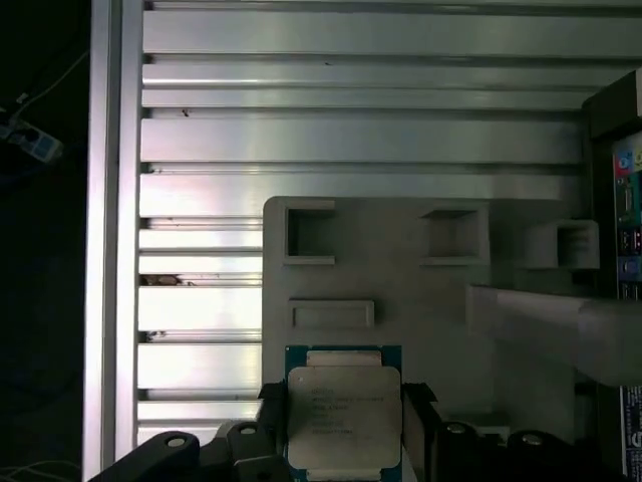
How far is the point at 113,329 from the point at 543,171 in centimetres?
32.7

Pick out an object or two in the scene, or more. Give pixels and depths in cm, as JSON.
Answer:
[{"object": "cpu", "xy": [344, 417], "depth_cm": 14.2}, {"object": "grey tray", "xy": [402, 302], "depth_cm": 27.3}]

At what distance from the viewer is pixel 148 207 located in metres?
0.278

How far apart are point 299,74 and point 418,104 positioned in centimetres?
8.9

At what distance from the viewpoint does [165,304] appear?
276 millimetres

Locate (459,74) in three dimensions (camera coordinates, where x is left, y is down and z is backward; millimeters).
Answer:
(-102, -125, -288)

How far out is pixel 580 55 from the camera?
0.950 ft

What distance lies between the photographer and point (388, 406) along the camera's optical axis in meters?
0.143

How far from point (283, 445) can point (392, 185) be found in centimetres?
19.4

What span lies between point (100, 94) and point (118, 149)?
40mm

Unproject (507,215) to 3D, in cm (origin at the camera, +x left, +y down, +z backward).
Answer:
(-13.1, -2.1, -27.8)

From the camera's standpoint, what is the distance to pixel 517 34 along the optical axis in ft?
0.949

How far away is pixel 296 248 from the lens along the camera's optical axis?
10.39 inches

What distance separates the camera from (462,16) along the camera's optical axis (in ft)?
0.948

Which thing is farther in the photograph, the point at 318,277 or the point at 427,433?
the point at 318,277

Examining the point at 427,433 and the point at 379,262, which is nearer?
the point at 427,433

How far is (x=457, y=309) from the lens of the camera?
274 mm
